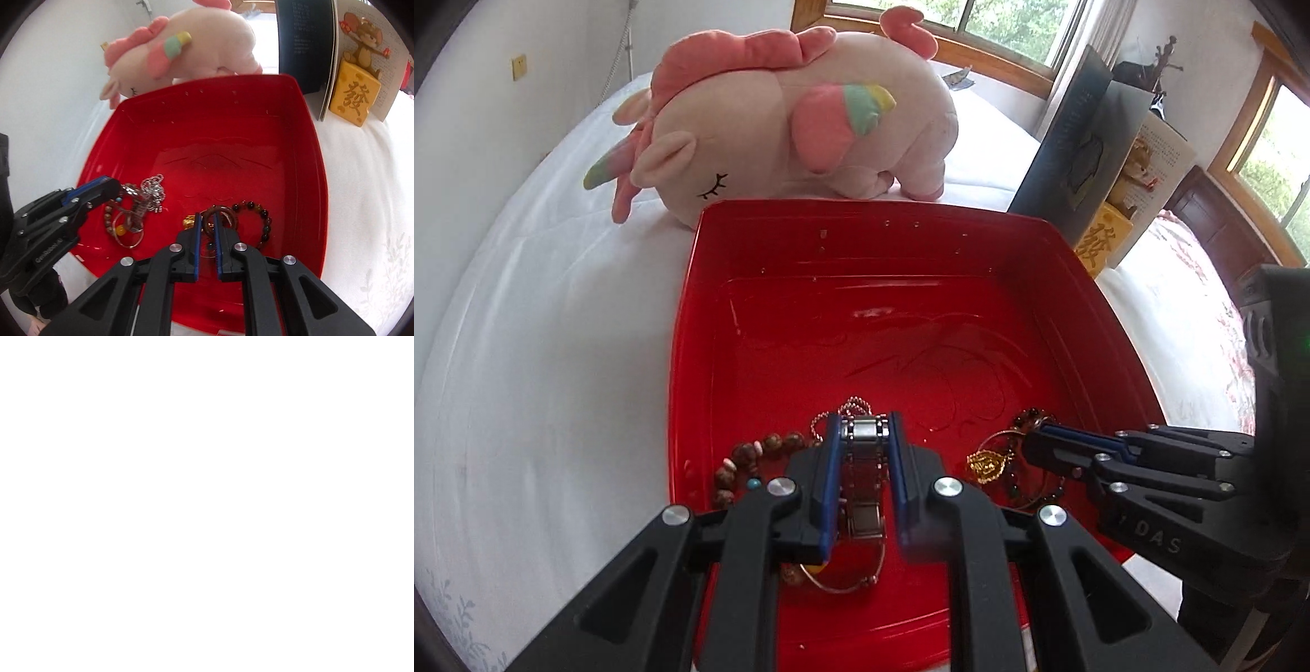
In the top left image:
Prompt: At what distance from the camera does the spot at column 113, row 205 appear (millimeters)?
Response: 195 millimeters

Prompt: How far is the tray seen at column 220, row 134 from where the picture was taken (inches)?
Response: 8.0 inches

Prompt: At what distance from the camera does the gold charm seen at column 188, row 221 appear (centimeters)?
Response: 15.0 centimeters

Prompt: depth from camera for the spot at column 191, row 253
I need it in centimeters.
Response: 7.8 centimeters

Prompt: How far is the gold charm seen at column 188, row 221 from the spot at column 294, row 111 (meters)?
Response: 0.160 meters

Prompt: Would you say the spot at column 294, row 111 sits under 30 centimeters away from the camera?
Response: yes

